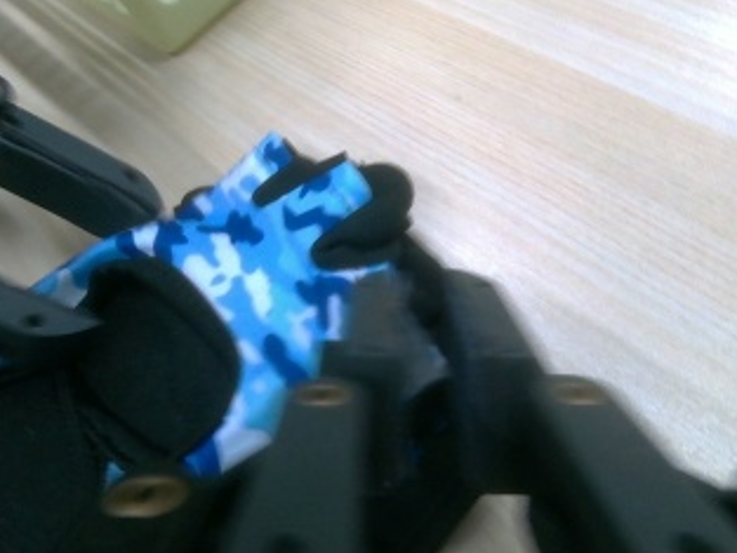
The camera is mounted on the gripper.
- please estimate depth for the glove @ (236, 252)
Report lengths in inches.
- 4.7in
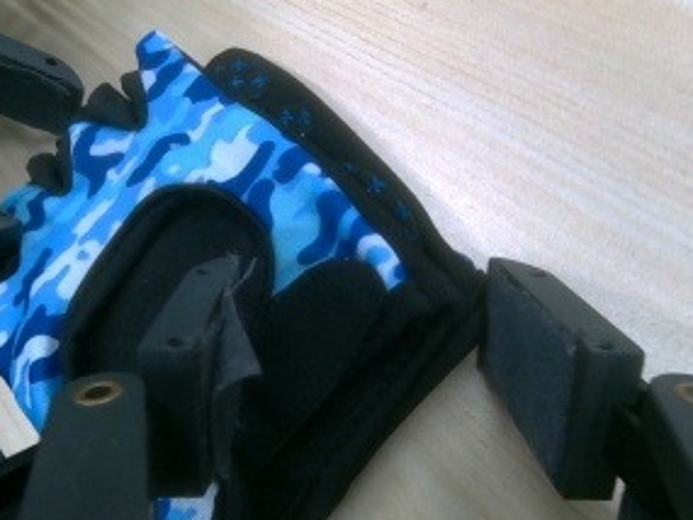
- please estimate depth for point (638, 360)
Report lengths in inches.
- 2.7in
